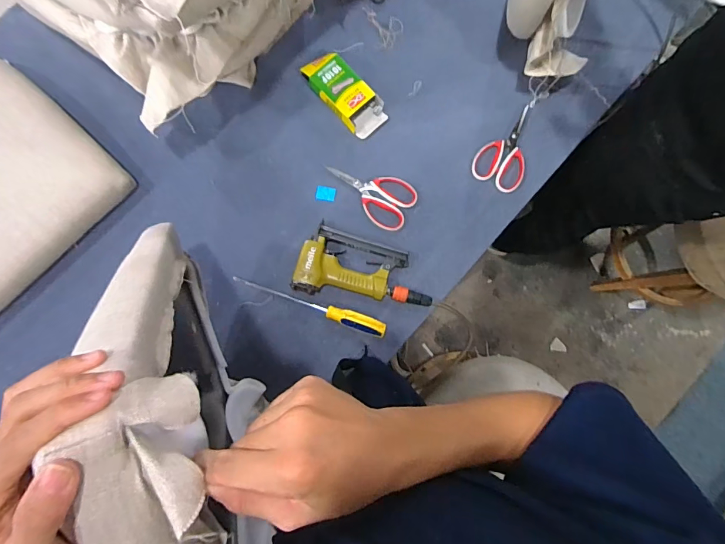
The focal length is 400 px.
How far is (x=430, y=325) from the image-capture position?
1.562 metres

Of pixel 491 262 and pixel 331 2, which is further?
pixel 491 262

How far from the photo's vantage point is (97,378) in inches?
9.20

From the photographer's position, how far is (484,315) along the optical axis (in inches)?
60.31

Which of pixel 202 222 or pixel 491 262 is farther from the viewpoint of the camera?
pixel 491 262

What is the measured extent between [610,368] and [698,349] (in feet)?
1.123

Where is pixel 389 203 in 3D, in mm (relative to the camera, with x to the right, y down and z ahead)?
(52, -133, 778)

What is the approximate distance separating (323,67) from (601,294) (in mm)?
1349

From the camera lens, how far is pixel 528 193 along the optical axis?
0.801m

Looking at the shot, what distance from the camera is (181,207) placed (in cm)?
77.5

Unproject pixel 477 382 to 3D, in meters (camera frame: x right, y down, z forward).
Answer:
(0.270, 0.258, 0.938)

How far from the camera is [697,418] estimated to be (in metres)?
1.525

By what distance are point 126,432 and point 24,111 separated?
75.8 centimetres

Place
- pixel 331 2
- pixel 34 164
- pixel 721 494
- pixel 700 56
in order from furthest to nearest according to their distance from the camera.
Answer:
pixel 721 494
pixel 331 2
pixel 34 164
pixel 700 56

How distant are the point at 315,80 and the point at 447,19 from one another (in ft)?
1.038

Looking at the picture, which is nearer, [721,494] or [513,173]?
[513,173]

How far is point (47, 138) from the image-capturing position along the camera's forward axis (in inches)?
27.41

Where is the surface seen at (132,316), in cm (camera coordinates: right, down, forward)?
(-18.7, 3.7, 32.6)

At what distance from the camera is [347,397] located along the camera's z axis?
28.7 centimetres

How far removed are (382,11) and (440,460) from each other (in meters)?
0.857

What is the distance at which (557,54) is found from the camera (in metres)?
0.744

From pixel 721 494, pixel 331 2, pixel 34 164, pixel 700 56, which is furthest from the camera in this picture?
pixel 721 494

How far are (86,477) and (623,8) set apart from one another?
116.1 centimetres
